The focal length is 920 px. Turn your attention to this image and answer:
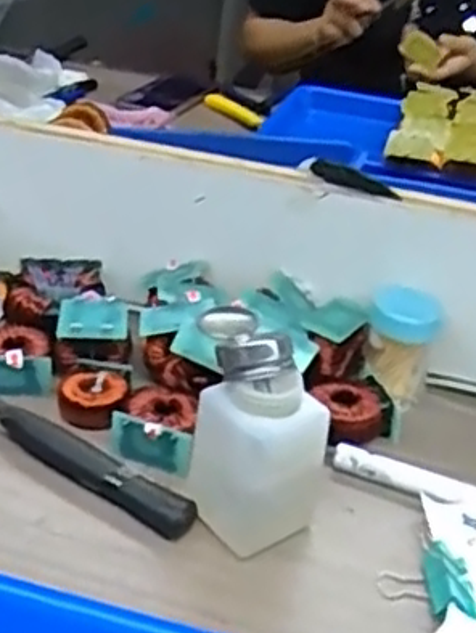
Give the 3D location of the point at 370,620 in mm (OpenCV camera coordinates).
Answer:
(66, 153, 480)

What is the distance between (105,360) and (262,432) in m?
0.175

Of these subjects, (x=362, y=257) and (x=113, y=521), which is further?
(x=362, y=257)

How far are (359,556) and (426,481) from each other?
0.074 metres

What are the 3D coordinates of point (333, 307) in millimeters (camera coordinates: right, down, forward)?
(66, -7, 644)

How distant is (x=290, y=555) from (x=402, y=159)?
56.9cm

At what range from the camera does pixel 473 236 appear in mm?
627

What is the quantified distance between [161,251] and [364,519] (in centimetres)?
25.0

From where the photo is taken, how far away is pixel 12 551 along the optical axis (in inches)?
19.16

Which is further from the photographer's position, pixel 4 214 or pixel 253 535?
pixel 4 214

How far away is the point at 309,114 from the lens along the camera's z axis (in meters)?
1.211

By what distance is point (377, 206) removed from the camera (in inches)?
24.72

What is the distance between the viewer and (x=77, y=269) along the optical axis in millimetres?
680

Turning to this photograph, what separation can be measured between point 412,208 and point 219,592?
28.7 cm

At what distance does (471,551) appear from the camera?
1.725 feet

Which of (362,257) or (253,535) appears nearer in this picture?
(253,535)

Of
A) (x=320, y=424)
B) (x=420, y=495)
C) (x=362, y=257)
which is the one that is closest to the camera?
(x=320, y=424)

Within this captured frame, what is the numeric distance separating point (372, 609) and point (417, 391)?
0.194m

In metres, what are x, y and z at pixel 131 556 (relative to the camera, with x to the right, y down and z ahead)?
(-0.057, 0.126, 0.490)

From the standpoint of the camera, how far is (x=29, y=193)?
2.197 ft

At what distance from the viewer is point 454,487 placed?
56.0 cm

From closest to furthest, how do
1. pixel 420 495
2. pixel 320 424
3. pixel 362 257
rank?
pixel 320 424 → pixel 420 495 → pixel 362 257

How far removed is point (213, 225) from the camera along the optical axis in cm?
66.4
